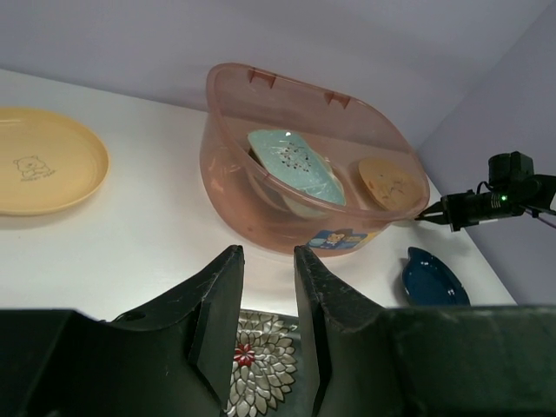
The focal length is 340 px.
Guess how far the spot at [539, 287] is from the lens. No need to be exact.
Approx. 30 inches

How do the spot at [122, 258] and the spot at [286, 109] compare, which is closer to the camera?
The spot at [122, 258]

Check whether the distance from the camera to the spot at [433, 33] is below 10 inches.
Nope

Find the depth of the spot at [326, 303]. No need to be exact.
Approx. 3 inches

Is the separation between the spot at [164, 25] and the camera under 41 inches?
Yep

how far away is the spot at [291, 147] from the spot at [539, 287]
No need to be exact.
Approx. 25 inches

